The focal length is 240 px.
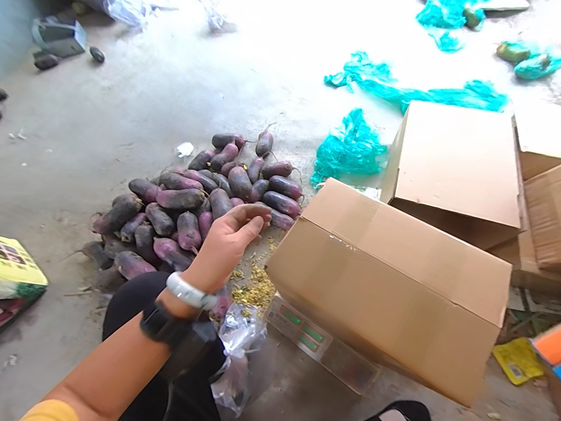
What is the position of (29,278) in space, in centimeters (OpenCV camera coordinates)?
(-81.4, 22.0, 76.9)

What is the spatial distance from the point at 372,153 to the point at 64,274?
3.976ft

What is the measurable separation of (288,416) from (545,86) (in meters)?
1.760

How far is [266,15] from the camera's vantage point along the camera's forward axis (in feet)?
4.877

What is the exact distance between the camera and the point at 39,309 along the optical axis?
30.58 inches

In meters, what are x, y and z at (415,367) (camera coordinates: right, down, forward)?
(0.173, 0.200, 0.302)

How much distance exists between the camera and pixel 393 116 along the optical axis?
1.050m

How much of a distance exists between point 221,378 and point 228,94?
1.136 m

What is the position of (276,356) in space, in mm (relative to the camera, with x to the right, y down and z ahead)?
(-11, 409, 666)

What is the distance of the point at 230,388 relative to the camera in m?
0.536

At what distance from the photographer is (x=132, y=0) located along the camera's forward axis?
4.630 feet

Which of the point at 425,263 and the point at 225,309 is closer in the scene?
the point at 425,263

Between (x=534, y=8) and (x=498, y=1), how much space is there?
212mm

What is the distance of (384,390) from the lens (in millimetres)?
618

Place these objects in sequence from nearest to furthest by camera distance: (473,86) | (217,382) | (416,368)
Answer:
1. (416,368)
2. (217,382)
3. (473,86)

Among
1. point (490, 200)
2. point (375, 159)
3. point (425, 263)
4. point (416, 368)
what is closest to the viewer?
point (416, 368)

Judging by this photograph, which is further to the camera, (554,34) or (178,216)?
(554,34)

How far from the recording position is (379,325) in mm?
325

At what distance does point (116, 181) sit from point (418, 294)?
3.945 feet

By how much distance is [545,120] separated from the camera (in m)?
0.862

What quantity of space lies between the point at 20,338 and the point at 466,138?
1.525m

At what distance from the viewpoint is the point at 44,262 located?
90.7cm

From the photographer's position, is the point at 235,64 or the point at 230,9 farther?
the point at 230,9
